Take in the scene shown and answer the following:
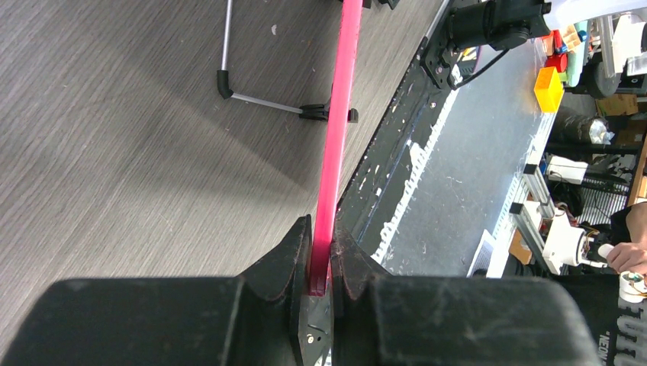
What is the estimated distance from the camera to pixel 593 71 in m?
1.305

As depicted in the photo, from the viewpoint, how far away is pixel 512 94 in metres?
0.732

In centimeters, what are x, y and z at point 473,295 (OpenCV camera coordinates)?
(1.5, 1.1, 3.3)

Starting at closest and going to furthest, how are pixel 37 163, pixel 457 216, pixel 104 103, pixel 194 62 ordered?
pixel 37 163, pixel 104 103, pixel 194 62, pixel 457 216

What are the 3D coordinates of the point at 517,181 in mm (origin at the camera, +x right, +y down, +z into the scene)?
(486, -10, 817)

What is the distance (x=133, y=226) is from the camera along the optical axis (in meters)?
0.278

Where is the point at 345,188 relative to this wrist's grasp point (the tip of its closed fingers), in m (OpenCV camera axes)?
(0.032, -0.013, 0.289)

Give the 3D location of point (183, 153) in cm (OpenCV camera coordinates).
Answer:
(-12.6, -2.9, 29.8)

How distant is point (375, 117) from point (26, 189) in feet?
1.224

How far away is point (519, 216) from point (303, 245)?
2.826 ft

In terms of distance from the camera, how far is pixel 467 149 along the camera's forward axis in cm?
63.1

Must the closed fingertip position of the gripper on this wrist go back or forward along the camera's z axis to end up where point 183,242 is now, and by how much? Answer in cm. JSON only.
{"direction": "forward", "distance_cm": 15.8}

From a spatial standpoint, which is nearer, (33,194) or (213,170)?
(33,194)

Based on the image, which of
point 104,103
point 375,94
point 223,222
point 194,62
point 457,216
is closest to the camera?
point 104,103

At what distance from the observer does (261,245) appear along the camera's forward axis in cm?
36.2

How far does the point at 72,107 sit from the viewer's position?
242 mm

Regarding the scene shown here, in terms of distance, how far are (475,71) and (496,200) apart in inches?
11.91

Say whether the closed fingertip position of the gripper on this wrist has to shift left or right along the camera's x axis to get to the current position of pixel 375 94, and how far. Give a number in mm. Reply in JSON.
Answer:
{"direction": "right", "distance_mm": 75}

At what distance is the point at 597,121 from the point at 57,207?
322.6cm

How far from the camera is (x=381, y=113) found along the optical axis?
463mm

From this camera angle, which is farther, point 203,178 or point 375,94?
point 375,94

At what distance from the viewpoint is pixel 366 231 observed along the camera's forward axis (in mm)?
470

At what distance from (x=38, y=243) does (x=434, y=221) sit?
1.751ft

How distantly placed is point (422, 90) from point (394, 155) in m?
0.120

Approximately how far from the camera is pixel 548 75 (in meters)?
0.796

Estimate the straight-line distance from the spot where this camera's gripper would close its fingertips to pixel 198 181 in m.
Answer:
0.198

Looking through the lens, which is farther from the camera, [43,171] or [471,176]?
[471,176]
